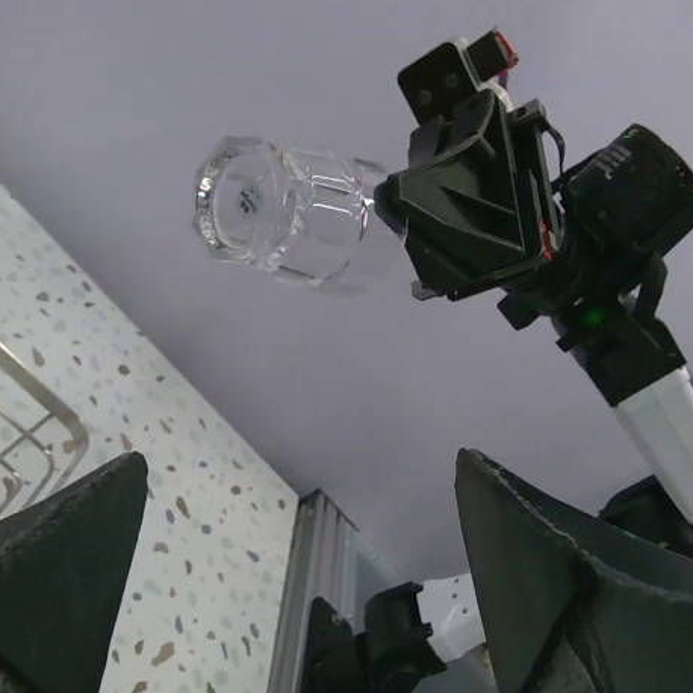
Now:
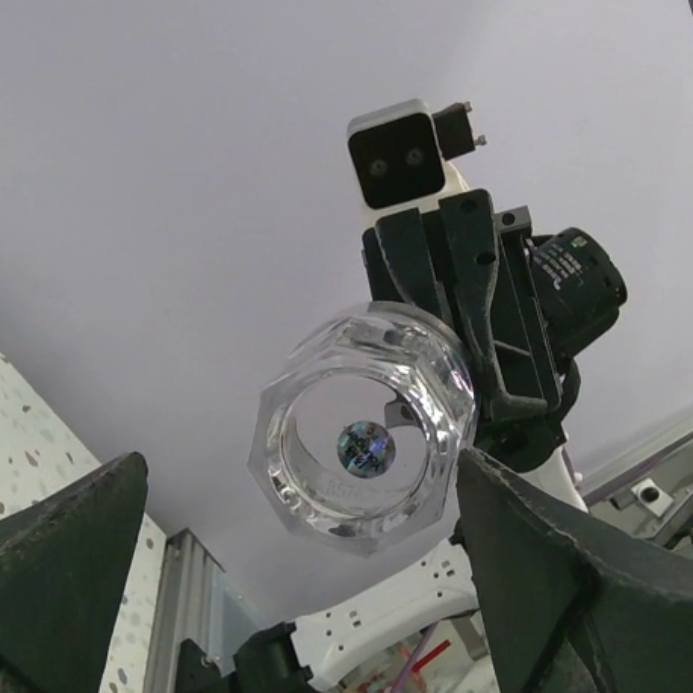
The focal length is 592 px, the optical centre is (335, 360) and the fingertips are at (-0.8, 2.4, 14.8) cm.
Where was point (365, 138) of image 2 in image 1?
[409, 74]
